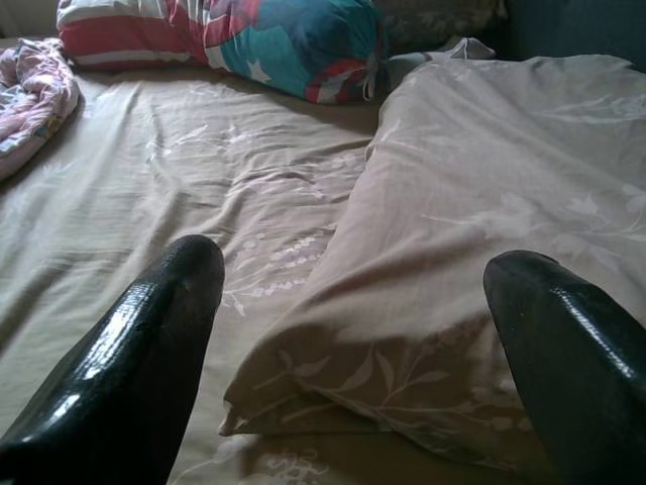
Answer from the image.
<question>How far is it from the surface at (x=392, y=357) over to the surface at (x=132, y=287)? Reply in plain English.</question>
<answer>Close to 25 cm.</answer>
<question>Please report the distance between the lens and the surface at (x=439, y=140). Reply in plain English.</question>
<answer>It's 49 cm away.</answer>
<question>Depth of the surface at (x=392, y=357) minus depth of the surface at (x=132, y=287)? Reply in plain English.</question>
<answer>Estimated 22 cm.</answer>
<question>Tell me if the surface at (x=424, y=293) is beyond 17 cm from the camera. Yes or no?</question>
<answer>Yes.</answer>
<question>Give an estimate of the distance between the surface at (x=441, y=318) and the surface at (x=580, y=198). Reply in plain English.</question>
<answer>About 19 cm apart.</answer>
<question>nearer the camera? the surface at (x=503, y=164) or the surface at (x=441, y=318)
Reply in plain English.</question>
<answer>The nearer one is the surface at (x=441, y=318).</answer>
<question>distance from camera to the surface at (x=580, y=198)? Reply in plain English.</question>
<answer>The camera is 36 cm from the surface at (x=580, y=198).</answer>
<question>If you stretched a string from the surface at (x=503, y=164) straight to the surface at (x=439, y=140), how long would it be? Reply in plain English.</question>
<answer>Around 9 cm, point to point.</answer>
